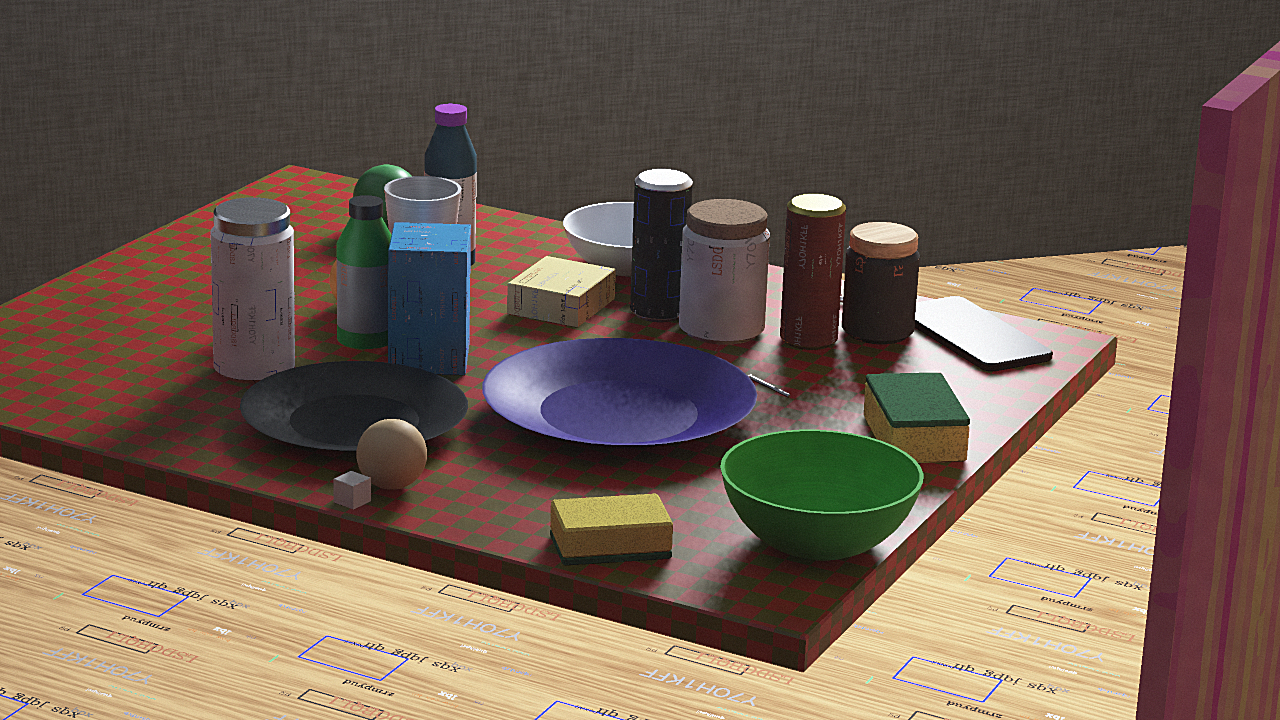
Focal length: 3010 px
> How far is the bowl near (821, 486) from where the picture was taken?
2.41 metres
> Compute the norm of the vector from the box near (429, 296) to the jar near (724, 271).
0.27 metres
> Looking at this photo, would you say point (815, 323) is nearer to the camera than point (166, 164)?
Yes
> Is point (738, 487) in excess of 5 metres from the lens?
No
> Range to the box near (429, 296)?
2.62 metres
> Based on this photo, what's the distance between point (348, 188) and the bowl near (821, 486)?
0.87 metres
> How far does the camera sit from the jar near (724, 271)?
2.70 metres
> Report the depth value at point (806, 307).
2.71 metres
